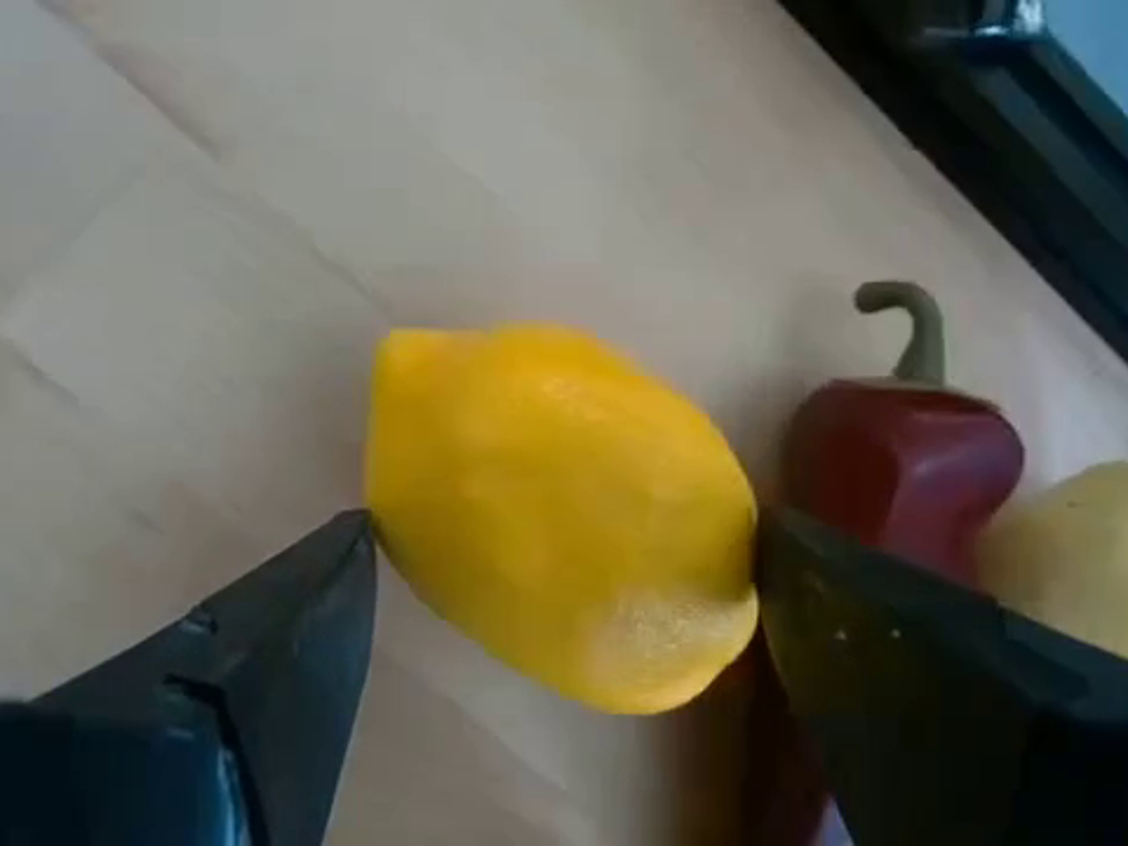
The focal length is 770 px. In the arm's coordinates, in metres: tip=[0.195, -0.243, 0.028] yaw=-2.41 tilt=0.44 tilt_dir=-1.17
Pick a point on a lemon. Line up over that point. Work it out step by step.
Lemon: pixel (560, 511)
Going straight down, the gripper lands at: (559, 552)
Offset right in the image ≈ -0.002 m
Offset up in the image ≈ 0.006 m
Image right, in the arm's axes = (cos(yaw), sin(yaw)) = (cos(-2.41), sin(-2.41)) = (-0.744, -0.668)
Image up, in the arm's axes = (-sin(yaw), cos(yaw)) = (0.668, -0.744)
Move = offset right · image right + offset up · image up = -0.002 · (-0.744, -0.668) + 0.006 · (0.668, -0.744) = (0.005, -0.003) m
New position = tip + move = (0.195, -0.243) + (0.005, -0.003) = (0.200, -0.246) m
Distance to move = √(0.005² + (-0.003)²) = 0.006 m
Lined up already (within 0.02 m)? 0.006 < 0.02, so yes
